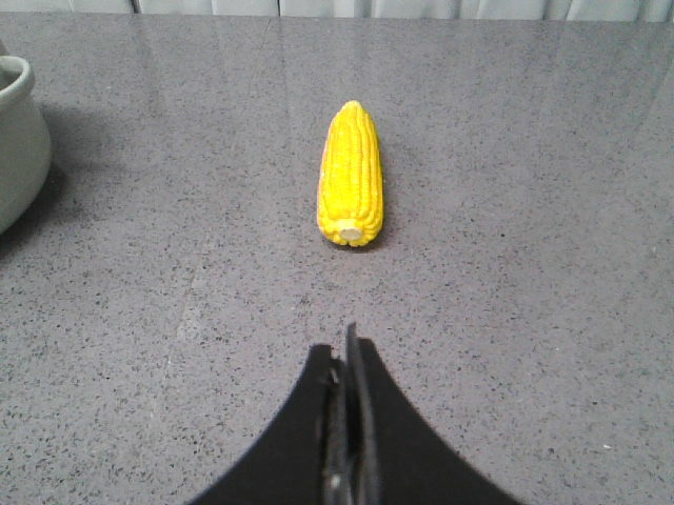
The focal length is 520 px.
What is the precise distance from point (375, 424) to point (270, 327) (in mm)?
281

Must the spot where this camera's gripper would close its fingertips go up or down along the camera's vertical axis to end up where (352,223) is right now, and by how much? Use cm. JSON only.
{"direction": "up", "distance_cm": 4.4}

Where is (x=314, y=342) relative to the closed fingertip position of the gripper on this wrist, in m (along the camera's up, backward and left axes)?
(-0.036, -0.229, 0.016)

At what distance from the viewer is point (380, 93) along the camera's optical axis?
0.572 metres

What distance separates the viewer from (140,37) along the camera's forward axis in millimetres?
662

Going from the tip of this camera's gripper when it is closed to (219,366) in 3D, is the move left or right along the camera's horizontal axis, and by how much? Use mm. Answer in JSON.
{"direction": "left", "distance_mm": 76}

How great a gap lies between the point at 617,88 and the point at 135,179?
0.515 meters

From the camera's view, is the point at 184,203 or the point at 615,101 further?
the point at 615,101

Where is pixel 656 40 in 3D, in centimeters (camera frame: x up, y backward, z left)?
(25.4, -66.2, -41.0)

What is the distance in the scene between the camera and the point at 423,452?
0.237ft

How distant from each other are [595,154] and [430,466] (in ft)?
1.634

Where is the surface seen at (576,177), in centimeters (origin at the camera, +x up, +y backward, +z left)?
(5.7, -46.9, -21.8)

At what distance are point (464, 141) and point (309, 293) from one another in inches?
9.38

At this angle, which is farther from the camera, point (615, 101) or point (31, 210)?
point (615, 101)

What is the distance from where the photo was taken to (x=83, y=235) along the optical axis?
0.416 meters

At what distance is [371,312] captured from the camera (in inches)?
14.29

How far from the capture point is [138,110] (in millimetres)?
543

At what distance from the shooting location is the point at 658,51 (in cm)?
64.1

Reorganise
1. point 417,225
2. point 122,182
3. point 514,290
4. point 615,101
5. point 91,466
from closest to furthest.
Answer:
point 91,466 < point 514,290 < point 417,225 < point 122,182 < point 615,101

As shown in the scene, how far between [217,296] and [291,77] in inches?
12.60

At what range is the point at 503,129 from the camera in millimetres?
522

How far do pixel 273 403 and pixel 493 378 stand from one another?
0.138 m

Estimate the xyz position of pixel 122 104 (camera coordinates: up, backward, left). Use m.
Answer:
(0.143, -0.551, 0.222)

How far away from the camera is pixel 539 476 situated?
0.943 ft

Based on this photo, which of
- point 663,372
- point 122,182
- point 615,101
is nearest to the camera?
point 663,372

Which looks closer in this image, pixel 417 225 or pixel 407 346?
pixel 407 346

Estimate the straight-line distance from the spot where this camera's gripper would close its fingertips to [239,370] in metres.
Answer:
0.230
